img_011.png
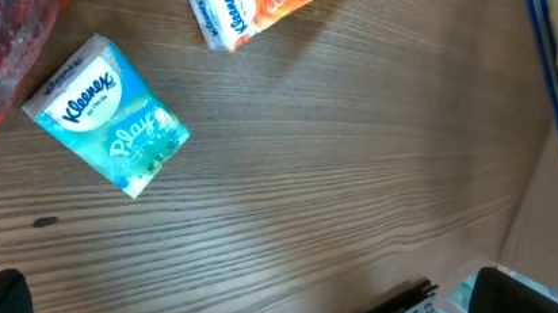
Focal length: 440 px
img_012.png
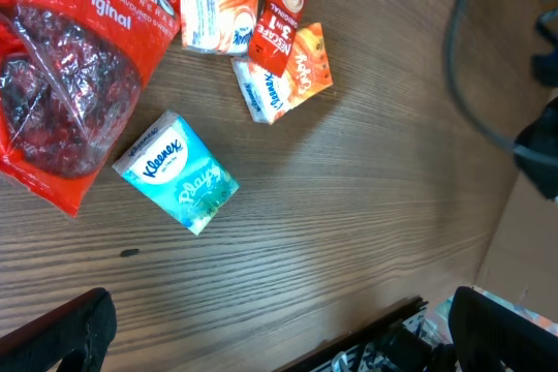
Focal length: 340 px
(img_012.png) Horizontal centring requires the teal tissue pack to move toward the right.
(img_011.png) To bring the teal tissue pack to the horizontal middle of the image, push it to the right.
